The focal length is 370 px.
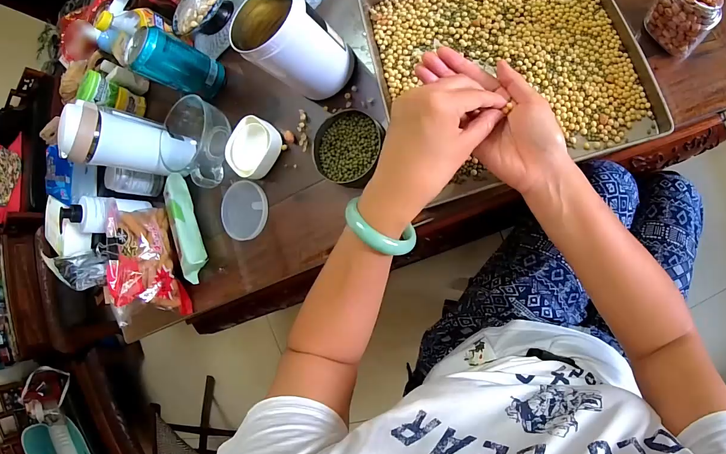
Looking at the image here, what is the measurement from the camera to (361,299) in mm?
344

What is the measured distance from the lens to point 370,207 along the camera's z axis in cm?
29.5

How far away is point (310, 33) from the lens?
331mm

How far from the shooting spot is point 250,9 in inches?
13.00

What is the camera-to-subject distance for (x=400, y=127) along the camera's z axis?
27.0cm

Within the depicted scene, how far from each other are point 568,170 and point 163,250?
0.529m

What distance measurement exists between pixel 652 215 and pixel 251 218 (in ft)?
1.754

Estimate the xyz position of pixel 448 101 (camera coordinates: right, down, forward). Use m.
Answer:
(0.059, -0.092, 0.252)

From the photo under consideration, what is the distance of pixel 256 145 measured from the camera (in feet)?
1.529

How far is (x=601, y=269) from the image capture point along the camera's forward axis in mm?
271

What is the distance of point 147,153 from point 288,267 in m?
0.277

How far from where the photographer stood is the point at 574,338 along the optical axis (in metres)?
0.373

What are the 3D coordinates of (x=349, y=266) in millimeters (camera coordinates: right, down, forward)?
(-12, 34, 319)

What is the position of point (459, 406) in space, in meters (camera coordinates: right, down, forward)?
(0.070, 0.144, 0.261)

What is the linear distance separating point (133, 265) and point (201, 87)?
0.269 m

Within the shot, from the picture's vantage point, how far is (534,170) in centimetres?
27.9
